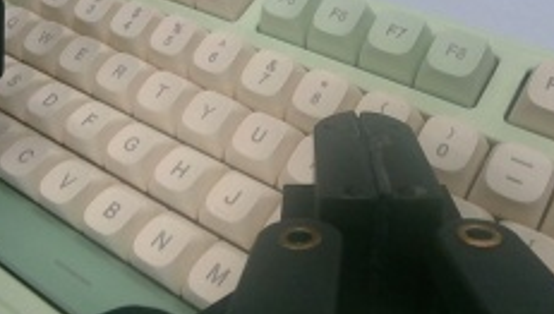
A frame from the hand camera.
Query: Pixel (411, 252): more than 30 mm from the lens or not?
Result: Yes
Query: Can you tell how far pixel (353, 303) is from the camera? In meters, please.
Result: About 0.070 m from the camera.
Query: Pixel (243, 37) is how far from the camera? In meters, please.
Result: 0.175 m or so.
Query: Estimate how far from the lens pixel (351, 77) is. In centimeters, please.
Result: It's 15.5 cm away.
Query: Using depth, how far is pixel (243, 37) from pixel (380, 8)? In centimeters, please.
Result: Close to 4.6 cm.
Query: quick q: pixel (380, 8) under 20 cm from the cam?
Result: Yes
